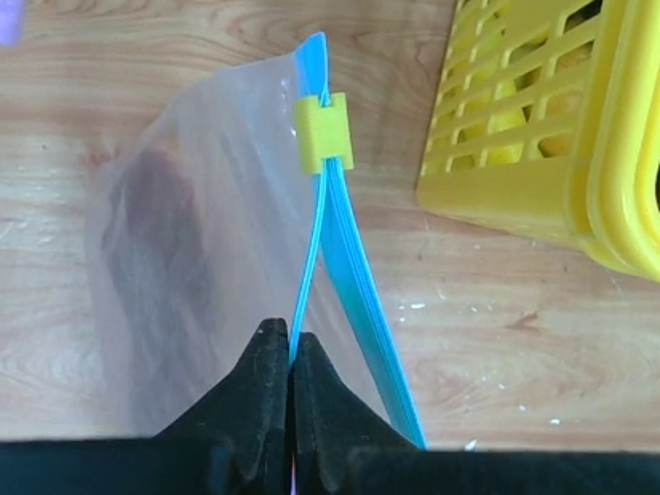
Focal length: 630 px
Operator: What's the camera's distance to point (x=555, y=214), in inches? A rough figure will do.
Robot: Estimated at 8 inches.
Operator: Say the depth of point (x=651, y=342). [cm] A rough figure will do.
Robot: 44 centimeters.
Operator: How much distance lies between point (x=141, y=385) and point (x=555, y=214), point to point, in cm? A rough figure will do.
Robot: 26 centimeters
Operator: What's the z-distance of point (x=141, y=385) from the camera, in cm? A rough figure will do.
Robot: Maybe 36 centimeters.
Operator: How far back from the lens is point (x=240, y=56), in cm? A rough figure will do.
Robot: That's 37 centimeters.
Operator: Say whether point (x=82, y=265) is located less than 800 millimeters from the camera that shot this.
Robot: yes
